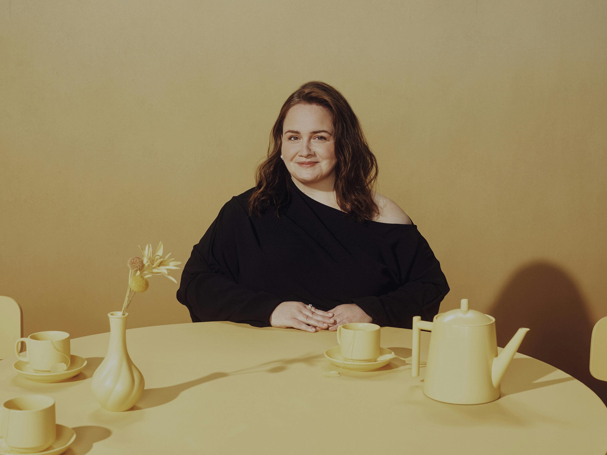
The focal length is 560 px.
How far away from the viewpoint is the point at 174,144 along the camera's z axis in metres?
2.75

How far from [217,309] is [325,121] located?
793 millimetres

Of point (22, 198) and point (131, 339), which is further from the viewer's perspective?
point (22, 198)

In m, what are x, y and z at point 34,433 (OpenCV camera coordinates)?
(-0.36, 0.28, 0.74)

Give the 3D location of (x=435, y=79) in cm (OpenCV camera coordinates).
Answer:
(66, -74, 280)

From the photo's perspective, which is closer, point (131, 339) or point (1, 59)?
point (131, 339)

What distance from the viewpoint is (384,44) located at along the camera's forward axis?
2.79 meters

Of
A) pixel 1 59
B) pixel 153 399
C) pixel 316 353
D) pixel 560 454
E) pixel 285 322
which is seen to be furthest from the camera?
pixel 1 59

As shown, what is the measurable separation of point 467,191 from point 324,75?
93 centimetres

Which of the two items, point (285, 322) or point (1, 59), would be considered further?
point (1, 59)

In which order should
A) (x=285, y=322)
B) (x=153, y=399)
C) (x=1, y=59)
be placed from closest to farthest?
1. (x=153, y=399)
2. (x=285, y=322)
3. (x=1, y=59)

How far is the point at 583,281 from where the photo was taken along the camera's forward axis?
9.34ft

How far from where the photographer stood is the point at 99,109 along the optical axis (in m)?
2.69

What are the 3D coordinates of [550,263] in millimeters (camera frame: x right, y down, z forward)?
(1258, 183, 2857)

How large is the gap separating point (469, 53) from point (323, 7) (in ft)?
2.49

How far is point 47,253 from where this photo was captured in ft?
8.95

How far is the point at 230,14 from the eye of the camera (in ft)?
8.98

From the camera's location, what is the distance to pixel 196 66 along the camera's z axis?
273 centimetres

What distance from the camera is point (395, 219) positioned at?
2.01m

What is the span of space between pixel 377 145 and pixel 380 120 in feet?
0.40

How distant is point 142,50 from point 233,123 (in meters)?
0.56

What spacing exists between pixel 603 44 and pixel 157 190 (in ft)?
7.63

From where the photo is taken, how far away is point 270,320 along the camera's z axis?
5.12 ft
